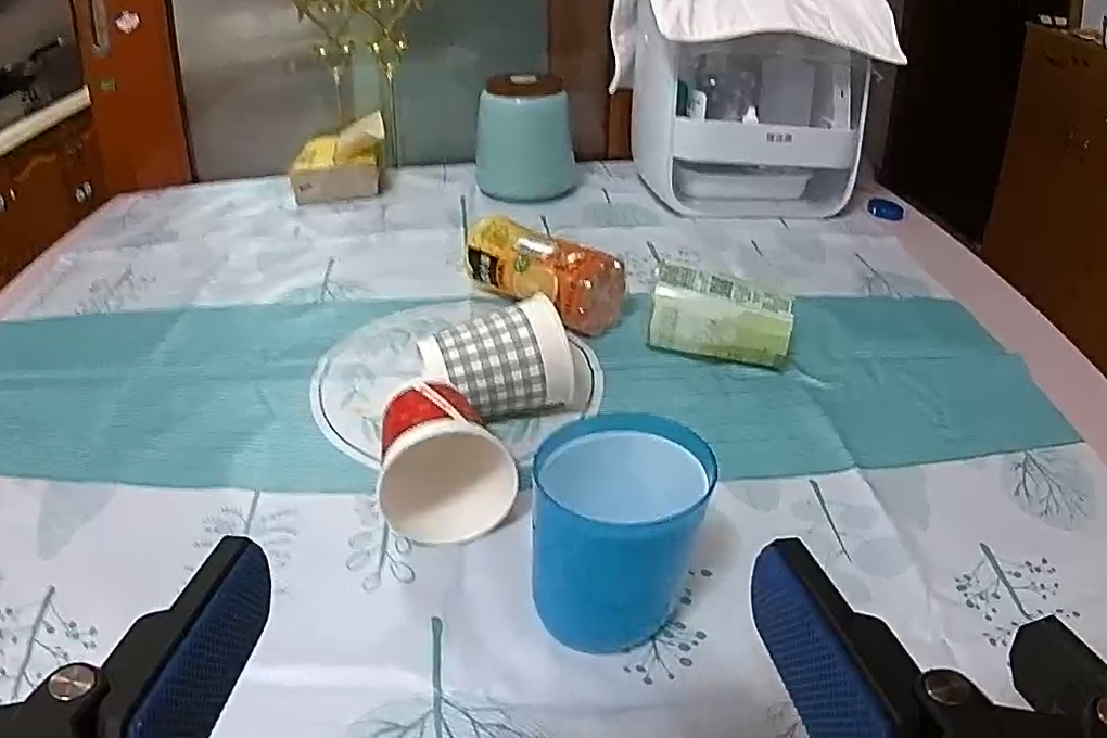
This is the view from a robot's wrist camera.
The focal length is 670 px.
Suppose each object is pasted where the other one was. Is the red-and-white paper cup at 444,462 now to the left or right of the blue plastic cup at 621,531?

Right.

Which fits the blank to make this true, closer to or farther from: 'the teal canister is ___ the camera than the grey checked paper cup at 500,359'?

Farther from.

Imagine arms parked at each side of the frame. Which arm, left or right, would need to stretch less to reach the tissue box at 339,164?

Left.

If the teal canister and the grey checked paper cup at 500,359 were towed in a line straight toward the camera, would the grey checked paper cup at 500,359 be in front?

Yes.

Is it accurate to tell a viewer of this photo that the green bottle at 717,316 sits on the left side of the teal canister?

No.

